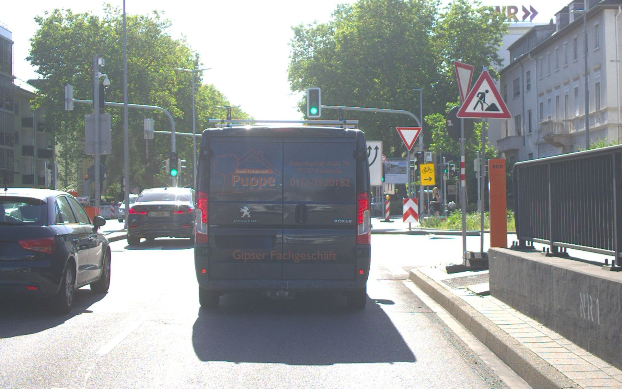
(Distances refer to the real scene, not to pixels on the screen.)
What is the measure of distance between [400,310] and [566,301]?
12.4ft

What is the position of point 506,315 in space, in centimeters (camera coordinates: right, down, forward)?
(206, 130, 1158)

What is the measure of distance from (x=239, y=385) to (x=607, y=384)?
2.71 metres

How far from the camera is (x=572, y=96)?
72.0 metres

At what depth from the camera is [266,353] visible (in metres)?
10.0

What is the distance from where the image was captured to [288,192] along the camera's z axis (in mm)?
12319

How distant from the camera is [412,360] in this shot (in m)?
9.64

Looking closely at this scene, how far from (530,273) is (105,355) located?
4408mm

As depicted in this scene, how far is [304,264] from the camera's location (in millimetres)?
12269

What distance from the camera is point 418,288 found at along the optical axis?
53.4ft

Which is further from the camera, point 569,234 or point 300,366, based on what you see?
point 569,234

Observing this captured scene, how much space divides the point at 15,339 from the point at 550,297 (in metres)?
5.18

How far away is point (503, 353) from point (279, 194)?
137 inches

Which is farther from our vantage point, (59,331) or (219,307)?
(219,307)

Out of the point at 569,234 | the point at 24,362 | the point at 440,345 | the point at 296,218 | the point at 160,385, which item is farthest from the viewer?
the point at 296,218

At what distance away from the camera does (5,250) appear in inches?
460

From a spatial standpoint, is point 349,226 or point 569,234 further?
point 349,226

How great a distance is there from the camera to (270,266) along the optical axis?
1229 cm

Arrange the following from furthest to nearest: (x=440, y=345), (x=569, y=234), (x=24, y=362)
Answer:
(x=569, y=234)
(x=440, y=345)
(x=24, y=362)

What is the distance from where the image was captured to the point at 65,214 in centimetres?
1305

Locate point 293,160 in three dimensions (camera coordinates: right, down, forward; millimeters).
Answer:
(-165, -328, 12338)

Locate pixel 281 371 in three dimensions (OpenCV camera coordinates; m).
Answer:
(-0.23, 1.46, 9.00)

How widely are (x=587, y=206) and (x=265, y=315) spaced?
4189 mm
